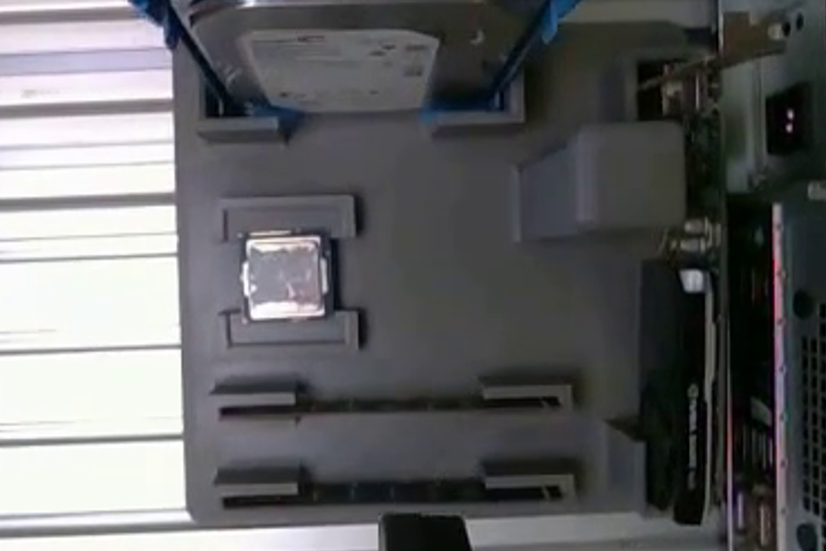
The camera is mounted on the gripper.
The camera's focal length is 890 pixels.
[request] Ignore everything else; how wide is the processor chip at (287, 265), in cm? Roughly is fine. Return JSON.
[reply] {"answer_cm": 3}
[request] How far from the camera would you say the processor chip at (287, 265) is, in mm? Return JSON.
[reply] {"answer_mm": 357}
